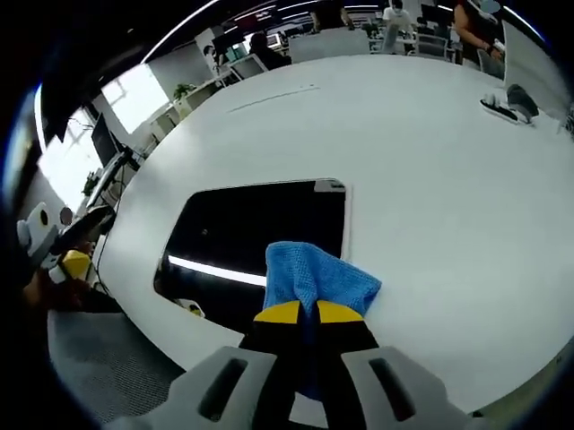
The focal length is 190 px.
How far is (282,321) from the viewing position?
7.8cm

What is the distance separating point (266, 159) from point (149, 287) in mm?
250

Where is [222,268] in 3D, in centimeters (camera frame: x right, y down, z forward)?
(-7.2, 4.9, 16.9)

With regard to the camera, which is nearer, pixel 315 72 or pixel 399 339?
pixel 399 339

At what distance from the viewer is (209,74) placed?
3630mm

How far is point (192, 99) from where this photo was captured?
113.01 inches

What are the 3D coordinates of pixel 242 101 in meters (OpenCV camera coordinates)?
(-0.175, -0.375, 0.505)

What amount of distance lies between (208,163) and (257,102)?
26.6cm

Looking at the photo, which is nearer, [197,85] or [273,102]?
[273,102]

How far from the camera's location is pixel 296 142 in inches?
10.22

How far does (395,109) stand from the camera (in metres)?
0.26

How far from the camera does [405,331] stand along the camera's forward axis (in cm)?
10.1

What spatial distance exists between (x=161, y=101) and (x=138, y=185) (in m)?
5.21

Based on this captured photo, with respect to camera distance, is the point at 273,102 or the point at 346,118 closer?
the point at 346,118

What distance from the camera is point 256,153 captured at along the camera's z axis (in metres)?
0.27

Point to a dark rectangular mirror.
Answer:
(242,236)

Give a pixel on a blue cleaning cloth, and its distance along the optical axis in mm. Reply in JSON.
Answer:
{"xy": [316, 279], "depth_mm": 118}

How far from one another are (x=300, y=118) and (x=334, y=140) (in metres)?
0.11

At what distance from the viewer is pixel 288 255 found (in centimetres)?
13.4
